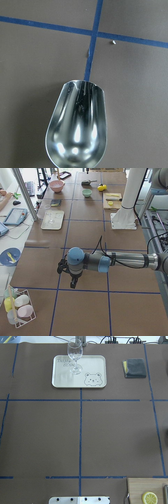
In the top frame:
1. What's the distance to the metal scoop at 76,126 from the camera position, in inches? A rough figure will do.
11
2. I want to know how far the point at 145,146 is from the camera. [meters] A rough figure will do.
0.30
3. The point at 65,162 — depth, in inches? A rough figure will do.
11
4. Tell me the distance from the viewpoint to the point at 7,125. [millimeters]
297
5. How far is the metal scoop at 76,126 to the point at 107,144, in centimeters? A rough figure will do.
7
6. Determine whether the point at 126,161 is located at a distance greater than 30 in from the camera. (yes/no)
No.
